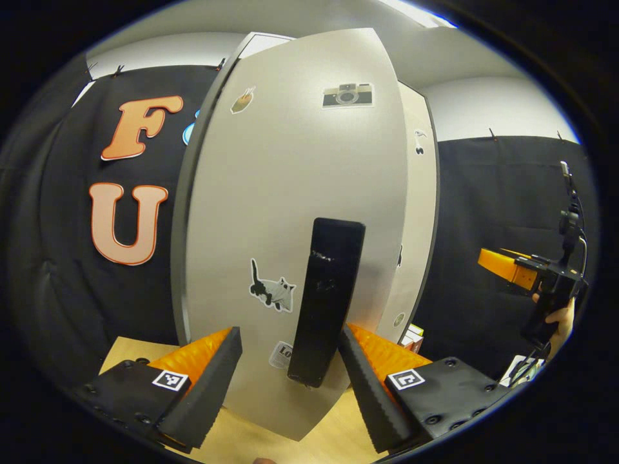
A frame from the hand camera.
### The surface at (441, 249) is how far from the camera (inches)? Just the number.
40.9

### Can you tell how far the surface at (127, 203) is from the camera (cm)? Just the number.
46.2

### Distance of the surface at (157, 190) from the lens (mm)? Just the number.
511

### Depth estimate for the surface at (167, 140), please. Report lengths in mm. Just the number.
496

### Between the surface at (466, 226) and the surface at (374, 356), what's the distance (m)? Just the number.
1.275

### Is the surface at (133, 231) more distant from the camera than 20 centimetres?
Yes

